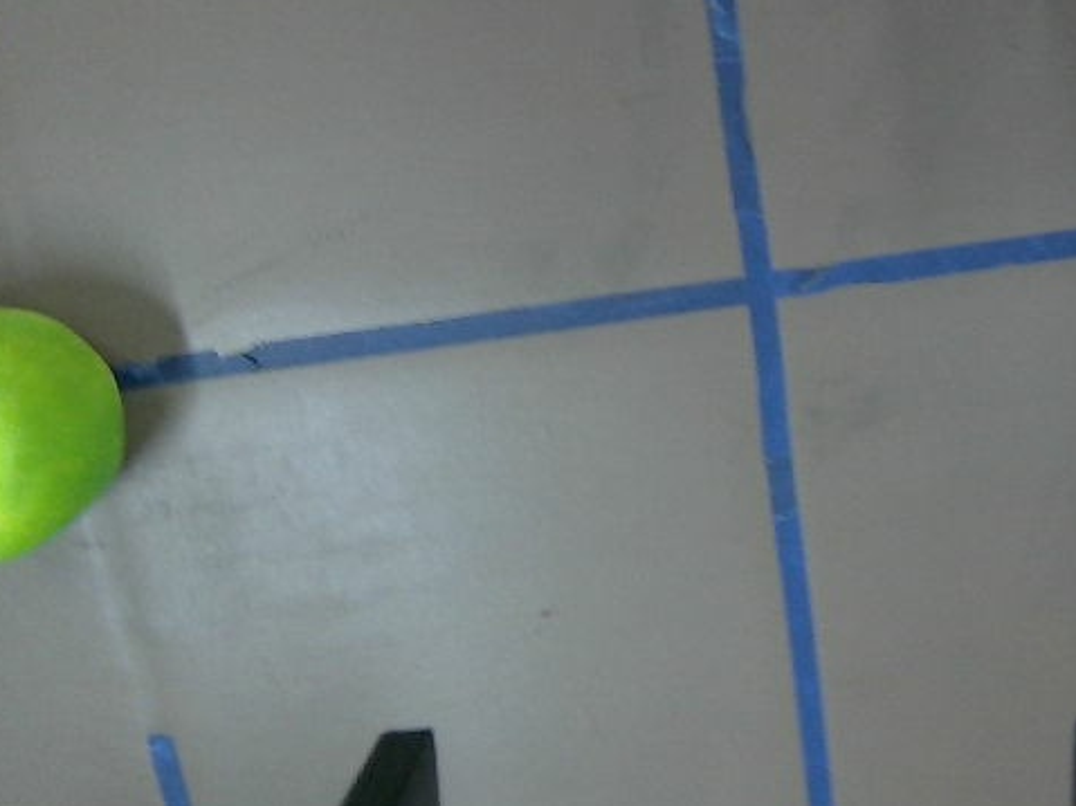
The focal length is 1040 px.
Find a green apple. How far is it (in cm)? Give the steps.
Position in the image: (34, 405)
Opposite edges: (35, 313), (35, 546)
Span in pixels = 546 - 313 = 233 px
True span ≈ 7.6 cm
Distance = focal length × true span / span in pixels = 1040 × 7.6 / 233 = 33.9 cm
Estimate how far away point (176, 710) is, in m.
0.392
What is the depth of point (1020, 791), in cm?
41.2
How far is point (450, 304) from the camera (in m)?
0.360
